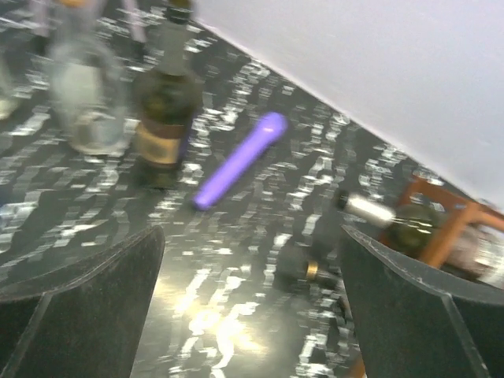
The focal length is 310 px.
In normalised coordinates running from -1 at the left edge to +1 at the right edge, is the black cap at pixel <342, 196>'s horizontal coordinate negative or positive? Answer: positive
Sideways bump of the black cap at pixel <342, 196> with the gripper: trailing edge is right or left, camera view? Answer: left
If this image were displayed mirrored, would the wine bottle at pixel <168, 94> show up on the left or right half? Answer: right
